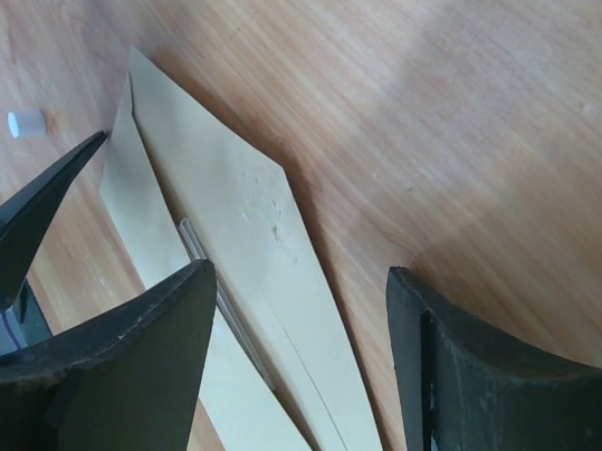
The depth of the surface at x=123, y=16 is 243mm.
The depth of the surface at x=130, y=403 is 85mm.
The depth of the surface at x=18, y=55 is 390mm.
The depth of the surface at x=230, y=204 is 211mm.
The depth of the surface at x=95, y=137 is 282mm.
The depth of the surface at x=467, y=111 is 120mm.
